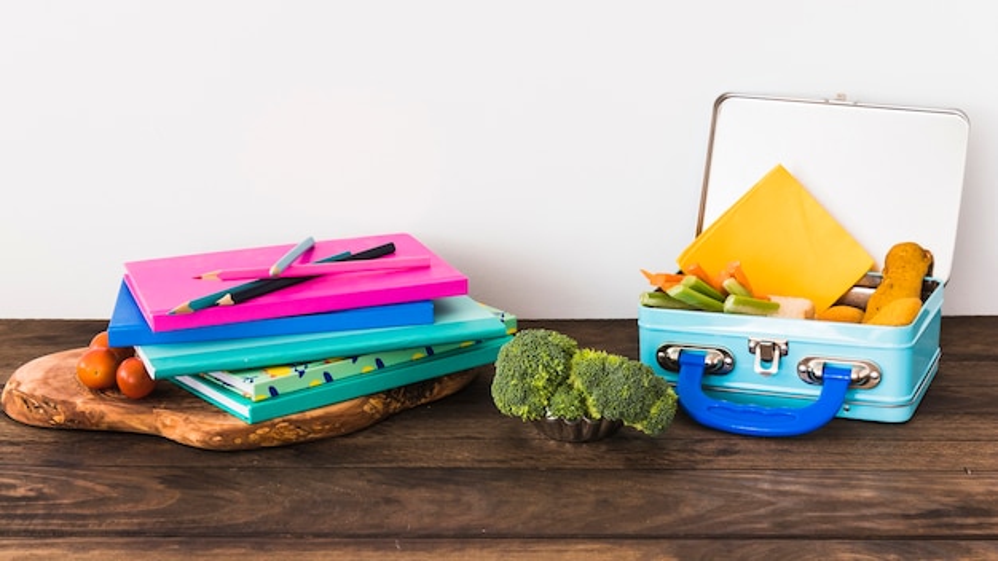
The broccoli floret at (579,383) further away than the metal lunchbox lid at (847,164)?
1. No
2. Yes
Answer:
1
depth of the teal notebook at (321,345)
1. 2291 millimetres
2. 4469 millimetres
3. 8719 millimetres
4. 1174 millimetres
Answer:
4
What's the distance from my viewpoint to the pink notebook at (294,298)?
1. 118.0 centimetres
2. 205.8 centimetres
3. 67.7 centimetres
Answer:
1
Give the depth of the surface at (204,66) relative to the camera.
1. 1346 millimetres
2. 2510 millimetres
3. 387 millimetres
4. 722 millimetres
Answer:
1
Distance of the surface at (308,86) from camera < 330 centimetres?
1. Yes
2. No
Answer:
1
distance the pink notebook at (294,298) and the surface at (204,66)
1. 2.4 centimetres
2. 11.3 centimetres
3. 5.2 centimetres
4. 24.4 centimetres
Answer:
4
